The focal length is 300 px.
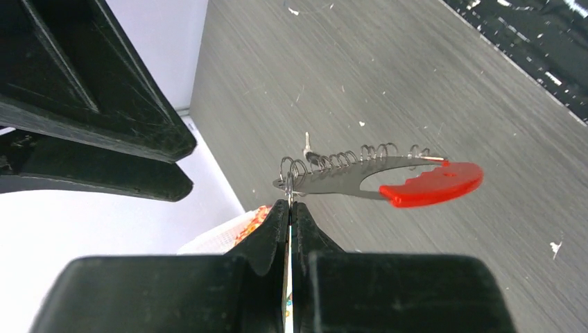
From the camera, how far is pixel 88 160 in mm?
145

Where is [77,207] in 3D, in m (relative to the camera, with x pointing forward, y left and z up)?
(0.755, 0.551, -0.100)

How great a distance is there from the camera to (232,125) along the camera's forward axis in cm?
80.1

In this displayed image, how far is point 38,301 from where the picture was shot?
0.63 m

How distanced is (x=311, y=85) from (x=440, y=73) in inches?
9.07

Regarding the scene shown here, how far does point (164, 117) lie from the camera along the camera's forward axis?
4.62 inches

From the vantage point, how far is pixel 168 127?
0.381 feet

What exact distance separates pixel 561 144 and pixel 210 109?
790 millimetres

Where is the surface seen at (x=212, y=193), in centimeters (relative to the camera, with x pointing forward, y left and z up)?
(92.0, 24.9, -7.8)

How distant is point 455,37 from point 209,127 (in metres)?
0.73

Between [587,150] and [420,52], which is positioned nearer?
[587,150]

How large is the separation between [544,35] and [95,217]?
36.18 inches

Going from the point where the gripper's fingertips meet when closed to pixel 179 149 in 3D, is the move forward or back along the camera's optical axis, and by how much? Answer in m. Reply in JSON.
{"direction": "back", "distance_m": 0.033}

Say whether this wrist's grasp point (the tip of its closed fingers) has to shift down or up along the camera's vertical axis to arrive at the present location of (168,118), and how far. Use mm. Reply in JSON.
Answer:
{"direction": "up", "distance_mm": 37}

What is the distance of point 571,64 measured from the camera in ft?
0.89

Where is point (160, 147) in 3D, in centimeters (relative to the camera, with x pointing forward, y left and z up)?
(11.3, 5.0, 0.8)

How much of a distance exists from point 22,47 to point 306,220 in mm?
122

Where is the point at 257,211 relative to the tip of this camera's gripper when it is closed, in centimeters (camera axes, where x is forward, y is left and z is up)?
(57.5, 8.5, -8.5)

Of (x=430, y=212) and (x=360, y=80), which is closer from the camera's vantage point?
(x=430, y=212)

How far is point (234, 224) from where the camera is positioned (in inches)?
28.44

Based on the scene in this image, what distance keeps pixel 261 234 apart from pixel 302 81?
0.49 metres

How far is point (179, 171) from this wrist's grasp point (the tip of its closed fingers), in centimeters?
6.0

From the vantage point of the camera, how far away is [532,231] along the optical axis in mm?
332

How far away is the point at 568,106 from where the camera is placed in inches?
11.00

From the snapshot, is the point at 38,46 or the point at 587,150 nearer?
the point at 38,46

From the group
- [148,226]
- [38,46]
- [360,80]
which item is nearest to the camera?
[38,46]

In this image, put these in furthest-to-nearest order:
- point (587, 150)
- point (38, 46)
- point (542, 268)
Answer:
point (542, 268) → point (587, 150) → point (38, 46)
